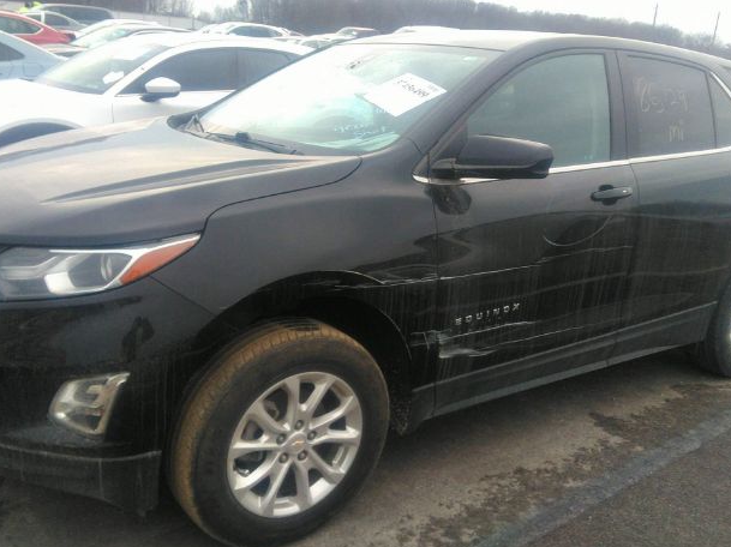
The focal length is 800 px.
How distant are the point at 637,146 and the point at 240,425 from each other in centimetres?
226

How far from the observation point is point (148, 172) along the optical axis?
2.70m

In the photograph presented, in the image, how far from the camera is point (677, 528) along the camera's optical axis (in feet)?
9.77

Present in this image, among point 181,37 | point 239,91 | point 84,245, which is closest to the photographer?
point 84,245

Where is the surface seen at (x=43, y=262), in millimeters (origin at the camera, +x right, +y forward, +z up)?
(-923, 2287, 33)

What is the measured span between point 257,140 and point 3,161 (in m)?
0.97

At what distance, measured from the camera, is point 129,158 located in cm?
291

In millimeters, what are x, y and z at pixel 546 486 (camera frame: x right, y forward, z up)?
(734, 3231, -863)

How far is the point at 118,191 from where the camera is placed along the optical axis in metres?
2.50

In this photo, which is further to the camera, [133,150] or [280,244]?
[133,150]

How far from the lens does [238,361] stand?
2.41 meters

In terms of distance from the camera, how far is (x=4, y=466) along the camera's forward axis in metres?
2.35

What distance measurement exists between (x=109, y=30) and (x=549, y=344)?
13.9 m

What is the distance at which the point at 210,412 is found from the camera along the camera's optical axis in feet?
7.77

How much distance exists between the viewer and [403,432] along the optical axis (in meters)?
3.05

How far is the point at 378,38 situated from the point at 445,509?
2291mm

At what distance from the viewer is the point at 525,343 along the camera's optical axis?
3250 millimetres

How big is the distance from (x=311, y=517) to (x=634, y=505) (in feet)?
4.26

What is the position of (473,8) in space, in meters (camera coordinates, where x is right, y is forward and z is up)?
(5.94, 44.11, 14.55)

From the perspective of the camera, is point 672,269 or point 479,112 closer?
point 479,112

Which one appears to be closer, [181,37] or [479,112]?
[479,112]

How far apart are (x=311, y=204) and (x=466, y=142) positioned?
0.67 m

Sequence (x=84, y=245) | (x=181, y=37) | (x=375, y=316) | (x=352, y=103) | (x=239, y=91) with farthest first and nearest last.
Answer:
(x=181, y=37) → (x=239, y=91) → (x=352, y=103) → (x=375, y=316) → (x=84, y=245)
